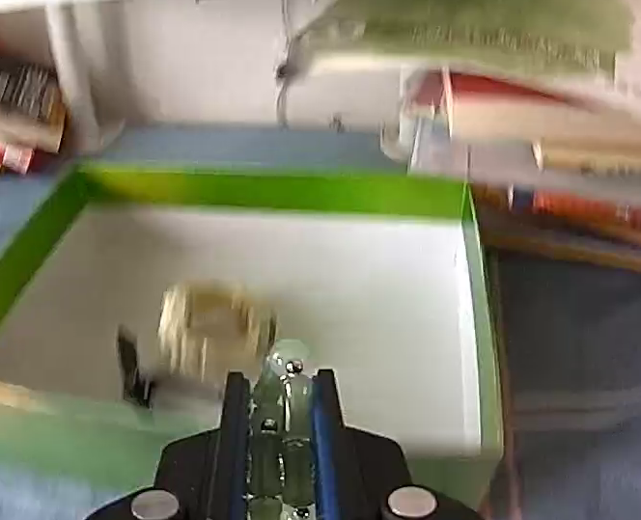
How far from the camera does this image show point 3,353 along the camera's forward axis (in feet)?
1.025

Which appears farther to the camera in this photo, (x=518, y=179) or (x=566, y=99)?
(x=518, y=179)

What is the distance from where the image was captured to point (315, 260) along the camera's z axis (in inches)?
16.13

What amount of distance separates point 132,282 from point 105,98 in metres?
0.337

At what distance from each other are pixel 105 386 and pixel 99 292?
8.6 centimetres

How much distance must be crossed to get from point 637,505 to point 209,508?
0.865ft

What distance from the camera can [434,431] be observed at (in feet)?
0.998

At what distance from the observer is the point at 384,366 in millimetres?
342

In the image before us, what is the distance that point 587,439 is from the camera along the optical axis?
287mm

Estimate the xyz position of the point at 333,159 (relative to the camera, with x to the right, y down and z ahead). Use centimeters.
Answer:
(1.3, -9.6, 56.7)

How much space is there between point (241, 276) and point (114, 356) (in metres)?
0.104

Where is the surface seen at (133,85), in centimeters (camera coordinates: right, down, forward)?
(-20.9, -19.7, 62.8)

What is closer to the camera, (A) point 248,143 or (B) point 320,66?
(B) point 320,66

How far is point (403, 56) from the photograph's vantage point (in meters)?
0.309

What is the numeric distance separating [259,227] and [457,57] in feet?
0.586

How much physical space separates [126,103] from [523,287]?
1.595 ft

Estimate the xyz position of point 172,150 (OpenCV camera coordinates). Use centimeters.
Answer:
(-15.1, -11.2, 59.0)

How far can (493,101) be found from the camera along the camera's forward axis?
0.323 m

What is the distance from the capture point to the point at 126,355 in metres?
0.332

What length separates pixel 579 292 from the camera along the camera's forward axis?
36.9 centimetres

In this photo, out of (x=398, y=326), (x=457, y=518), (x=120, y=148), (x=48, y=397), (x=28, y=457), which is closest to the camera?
(x=457, y=518)

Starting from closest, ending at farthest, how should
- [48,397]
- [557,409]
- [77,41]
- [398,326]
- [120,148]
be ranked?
[48,397], [557,409], [398,326], [77,41], [120,148]

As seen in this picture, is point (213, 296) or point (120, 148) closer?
point (213, 296)
